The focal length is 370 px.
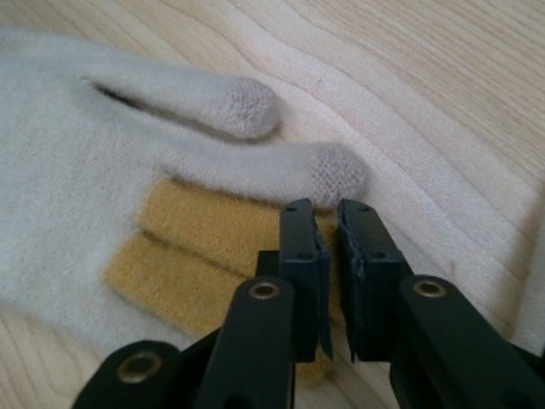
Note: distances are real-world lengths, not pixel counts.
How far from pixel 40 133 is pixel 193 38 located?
0.213 ft

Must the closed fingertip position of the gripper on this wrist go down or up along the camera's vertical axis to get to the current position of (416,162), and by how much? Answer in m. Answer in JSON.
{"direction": "up", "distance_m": 0.020}

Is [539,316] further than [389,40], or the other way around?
[389,40]

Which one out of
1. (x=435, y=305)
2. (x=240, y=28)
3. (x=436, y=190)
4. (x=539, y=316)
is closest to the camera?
(x=435, y=305)

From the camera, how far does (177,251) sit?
105mm

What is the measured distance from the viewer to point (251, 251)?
0.296 feet

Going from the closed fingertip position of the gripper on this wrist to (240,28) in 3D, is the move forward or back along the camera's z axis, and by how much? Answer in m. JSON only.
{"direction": "forward", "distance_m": 0.031}

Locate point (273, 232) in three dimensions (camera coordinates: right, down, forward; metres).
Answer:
(0.000, 0.007, 0.093)

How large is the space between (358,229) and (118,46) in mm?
124

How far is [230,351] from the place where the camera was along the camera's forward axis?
0.055 meters

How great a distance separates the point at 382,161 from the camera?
4.65 inches

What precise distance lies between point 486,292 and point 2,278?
0.139 metres

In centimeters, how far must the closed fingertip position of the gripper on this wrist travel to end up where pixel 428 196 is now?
3.4

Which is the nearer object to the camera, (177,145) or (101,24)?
(177,145)

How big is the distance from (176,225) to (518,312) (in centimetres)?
9.8

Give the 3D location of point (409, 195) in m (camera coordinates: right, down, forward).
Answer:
(0.043, -0.003, 0.114)

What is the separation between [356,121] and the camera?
124 millimetres

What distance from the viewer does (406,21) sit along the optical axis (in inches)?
5.22

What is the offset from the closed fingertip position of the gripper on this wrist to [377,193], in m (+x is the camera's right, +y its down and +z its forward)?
(0.018, -0.010, 0.004)

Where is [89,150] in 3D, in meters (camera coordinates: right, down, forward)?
(-0.055, -0.016, 0.115)

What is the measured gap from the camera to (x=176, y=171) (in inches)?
4.62

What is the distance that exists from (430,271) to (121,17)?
151 millimetres

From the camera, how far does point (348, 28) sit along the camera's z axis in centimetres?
13.5

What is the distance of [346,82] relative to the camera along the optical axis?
129 mm

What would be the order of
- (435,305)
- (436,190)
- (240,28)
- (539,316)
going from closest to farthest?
(435,305) → (539,316) → (436,190) → (240,28)

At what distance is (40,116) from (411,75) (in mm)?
121

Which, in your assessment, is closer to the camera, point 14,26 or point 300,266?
point 300,266
